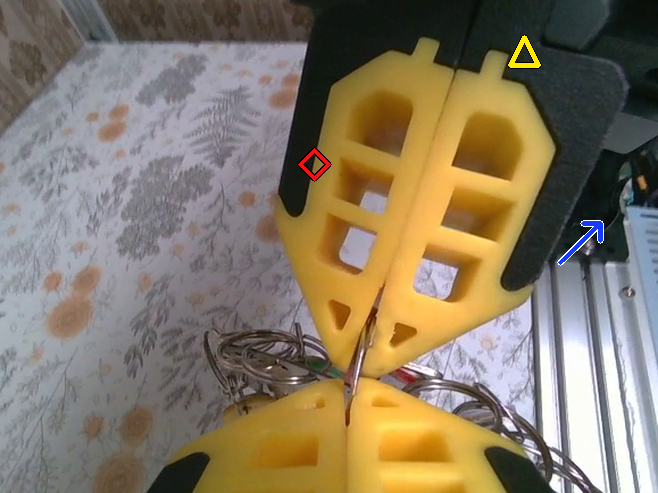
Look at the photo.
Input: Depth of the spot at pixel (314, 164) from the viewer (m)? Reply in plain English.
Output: The depth of the spot at pixel (314, 164) is 0.087 meters.
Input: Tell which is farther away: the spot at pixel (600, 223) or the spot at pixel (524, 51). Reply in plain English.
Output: Measured from the camera, the farther of the spot at pixel (600, 223) and the spot at pixel (524, 51) is the spot at pixel (600, 223).
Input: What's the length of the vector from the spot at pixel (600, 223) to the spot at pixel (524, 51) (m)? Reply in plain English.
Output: The spot at pixel (600, 223) and the spot at pixel (524, 51) are 0.404 meters apart.
